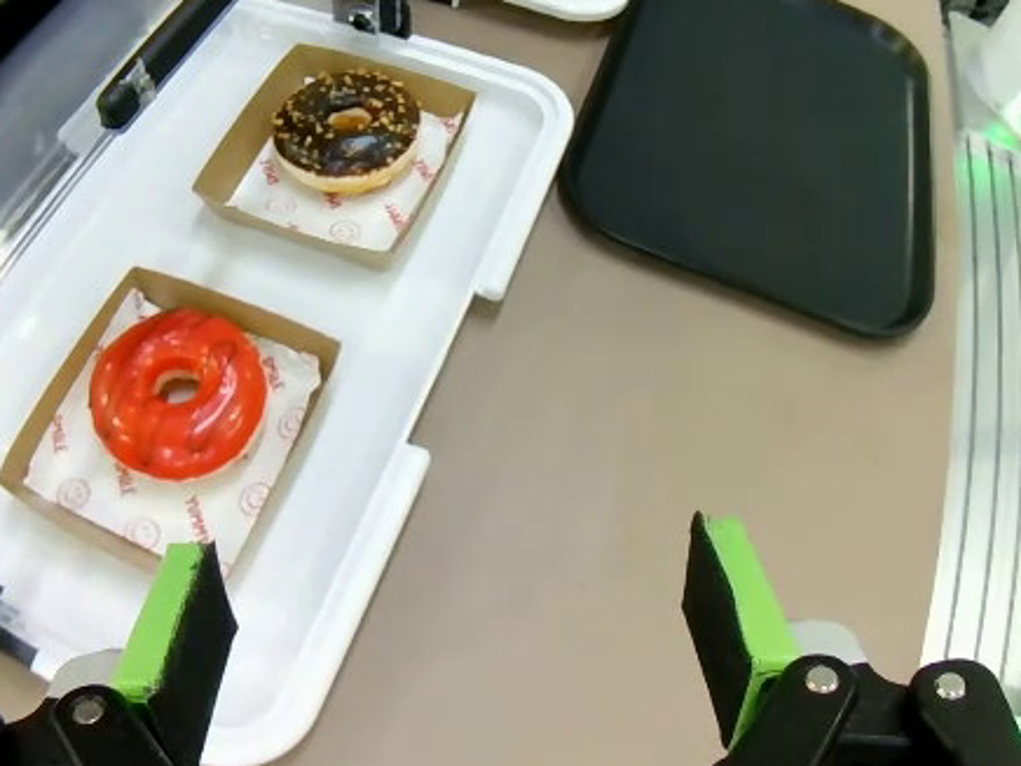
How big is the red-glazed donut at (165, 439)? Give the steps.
Physical size ~ 9.0 cm
Edges: (90, 394), (265, 394)
Apparent size = 265 - 90 = 175 px
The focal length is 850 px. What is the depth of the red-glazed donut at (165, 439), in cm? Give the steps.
Depth = focal length * physical size / apparent size = 850 * 9.0 / 175 = 43.7 cm
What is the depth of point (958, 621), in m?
0.481
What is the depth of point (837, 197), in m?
0.536
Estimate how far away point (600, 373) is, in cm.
46.2
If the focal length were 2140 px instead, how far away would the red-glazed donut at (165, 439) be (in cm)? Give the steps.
Depth = focal length * physical size / apparent size = 2140 * 9.0 / 175 = 110.1 cm
